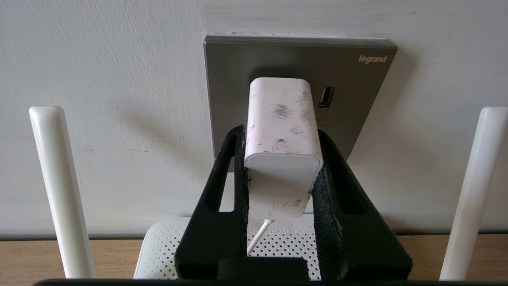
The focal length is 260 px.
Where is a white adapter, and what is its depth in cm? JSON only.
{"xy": [283, 119], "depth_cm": 10.6}
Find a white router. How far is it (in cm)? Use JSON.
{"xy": [166, 246], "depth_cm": 20.1}
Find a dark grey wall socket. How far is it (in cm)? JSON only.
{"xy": [357, 91], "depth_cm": 13.1}
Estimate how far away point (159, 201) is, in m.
0.209
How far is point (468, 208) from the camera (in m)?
0.152
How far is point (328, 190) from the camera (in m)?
0.091
